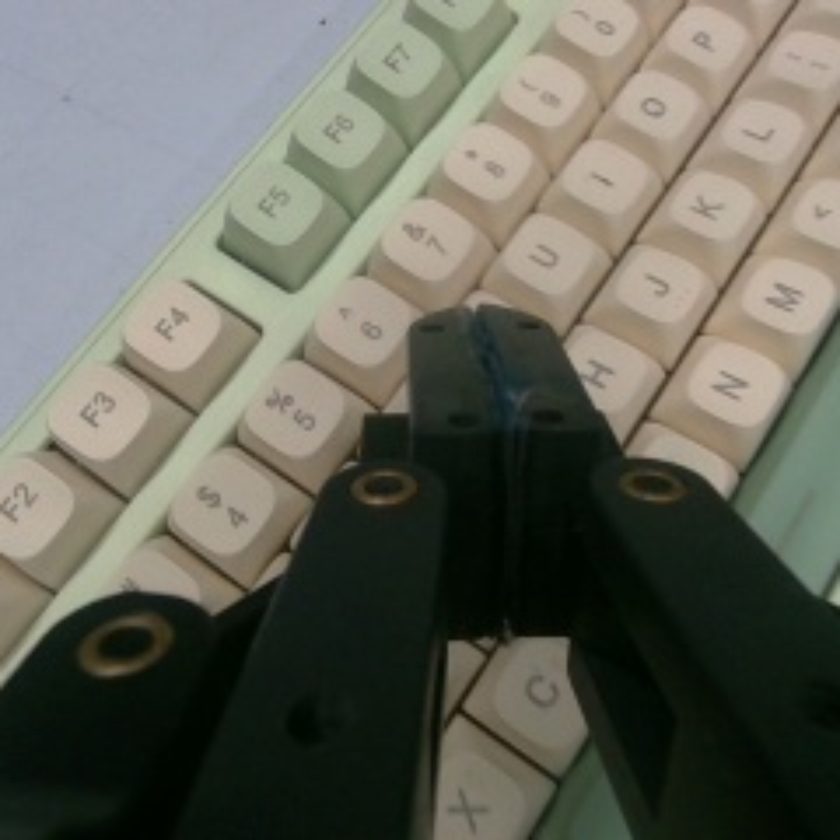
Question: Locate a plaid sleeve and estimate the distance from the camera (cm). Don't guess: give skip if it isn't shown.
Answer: skip

